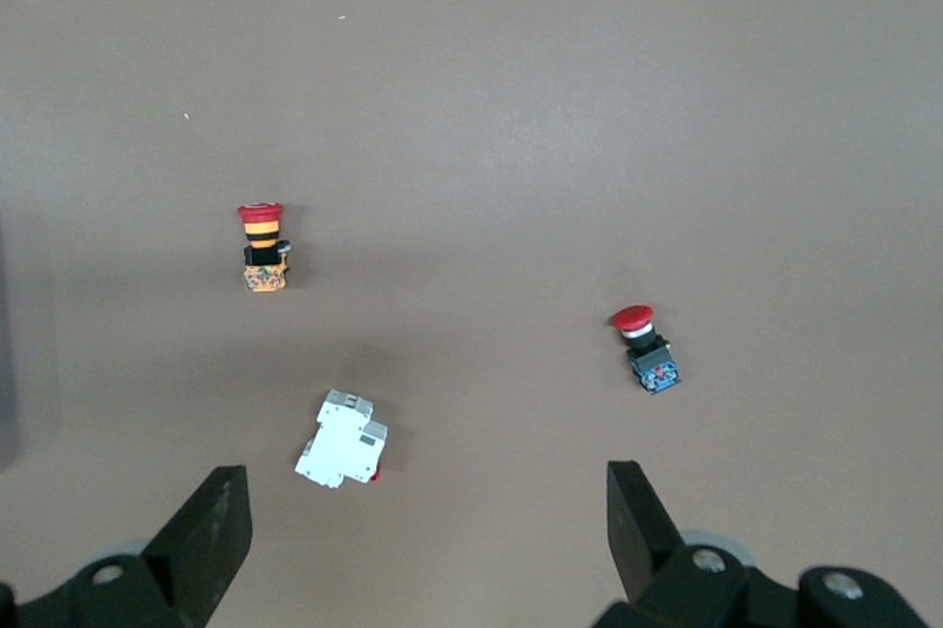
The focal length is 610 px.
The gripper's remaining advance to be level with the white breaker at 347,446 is 0.38 m.
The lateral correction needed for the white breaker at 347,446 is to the left.
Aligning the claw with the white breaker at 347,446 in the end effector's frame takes 0.10 m to the left and 0.16 m down.
